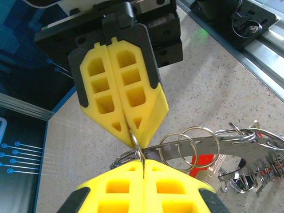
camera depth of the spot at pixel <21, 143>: 68.7 centimeters
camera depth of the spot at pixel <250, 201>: 20.7 centimeters
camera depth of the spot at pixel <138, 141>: 10.0 centimeters
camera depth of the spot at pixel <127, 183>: 7.0 centimeters
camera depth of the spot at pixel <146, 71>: 9.9 centimeters
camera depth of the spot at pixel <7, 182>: 57.8 centimeters
